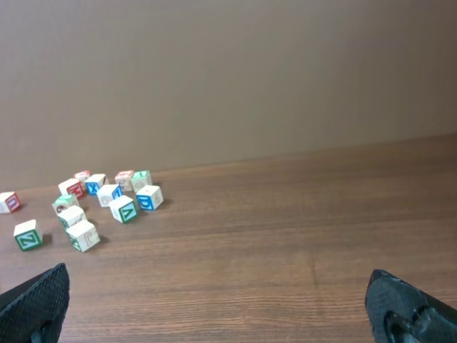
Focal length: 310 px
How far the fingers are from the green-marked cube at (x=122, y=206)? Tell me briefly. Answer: Approximately 418 millimeters.
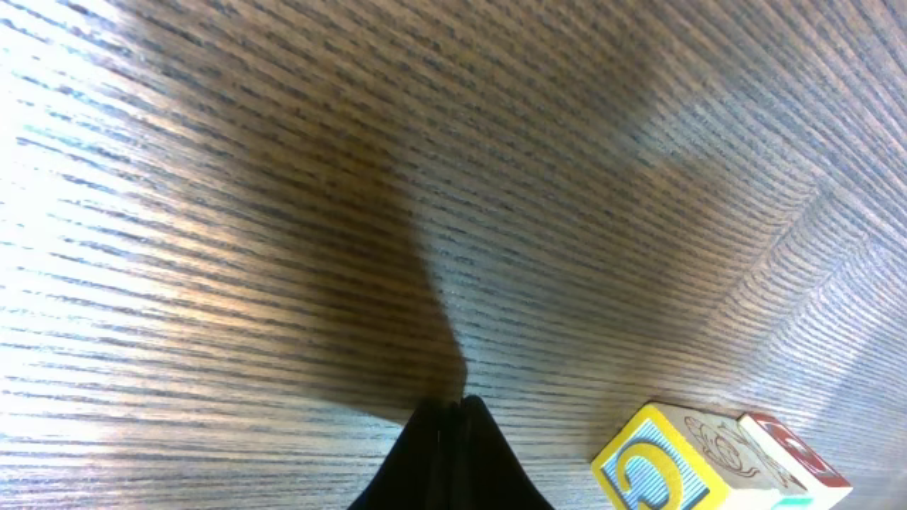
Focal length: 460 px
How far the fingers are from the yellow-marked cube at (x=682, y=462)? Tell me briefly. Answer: Approximately 65 millimeters.
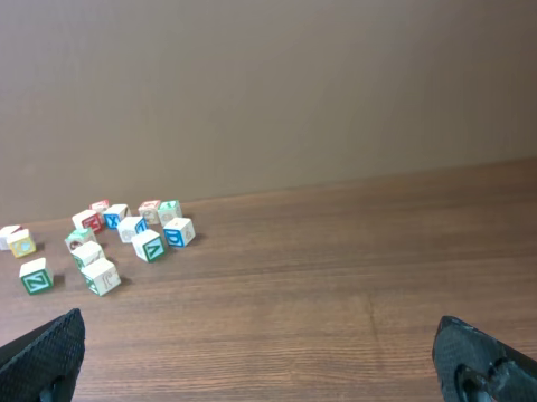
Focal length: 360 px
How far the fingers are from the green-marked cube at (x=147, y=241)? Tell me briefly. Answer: Approximately 418 millimeters.
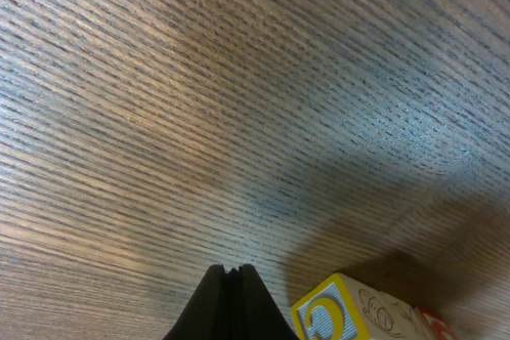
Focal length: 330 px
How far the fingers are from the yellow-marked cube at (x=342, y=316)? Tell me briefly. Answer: Approximately 53 millimeters.
